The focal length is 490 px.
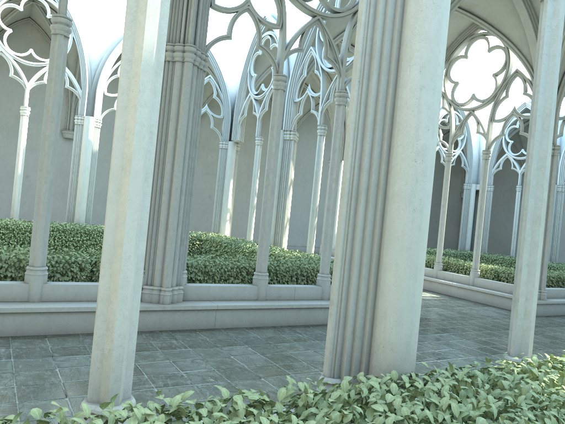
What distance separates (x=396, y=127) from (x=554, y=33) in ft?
6.87

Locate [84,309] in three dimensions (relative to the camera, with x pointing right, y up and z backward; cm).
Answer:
(-255, -126, -629)

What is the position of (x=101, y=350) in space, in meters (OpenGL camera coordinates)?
(-0.87, -0.67, -2.36)

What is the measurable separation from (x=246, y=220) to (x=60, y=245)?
9.72 m

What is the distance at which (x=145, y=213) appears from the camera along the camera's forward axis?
2.44 meters

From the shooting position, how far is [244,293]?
7.84m

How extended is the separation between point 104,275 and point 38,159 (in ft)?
56.8

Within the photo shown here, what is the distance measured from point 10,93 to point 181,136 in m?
13.3

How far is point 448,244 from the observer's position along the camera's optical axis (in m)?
28.8

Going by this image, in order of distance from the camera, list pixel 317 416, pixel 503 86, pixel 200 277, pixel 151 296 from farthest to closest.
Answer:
pixel 503 86, pixel 200 277, pixel 151 296, pixel 317 416

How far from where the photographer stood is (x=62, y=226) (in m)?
13.3

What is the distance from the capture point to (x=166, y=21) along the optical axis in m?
2.45

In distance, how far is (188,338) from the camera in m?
6.62

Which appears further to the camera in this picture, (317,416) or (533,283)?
(533,283)

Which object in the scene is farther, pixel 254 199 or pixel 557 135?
pixel 254 199

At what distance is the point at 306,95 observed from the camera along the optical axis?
12740 mm

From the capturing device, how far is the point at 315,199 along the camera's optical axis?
1206 centimetres

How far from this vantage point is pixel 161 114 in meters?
7.02

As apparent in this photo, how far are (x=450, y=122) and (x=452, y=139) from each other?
21.7 inches

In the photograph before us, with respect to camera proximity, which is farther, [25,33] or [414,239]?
[25,33]

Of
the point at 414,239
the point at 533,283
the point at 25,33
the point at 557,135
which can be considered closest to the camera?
the point at 414,239

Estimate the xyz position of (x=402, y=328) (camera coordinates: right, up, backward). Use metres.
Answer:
(0.72, -0.70, -2.95)

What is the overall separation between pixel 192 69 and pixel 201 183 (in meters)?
13.9
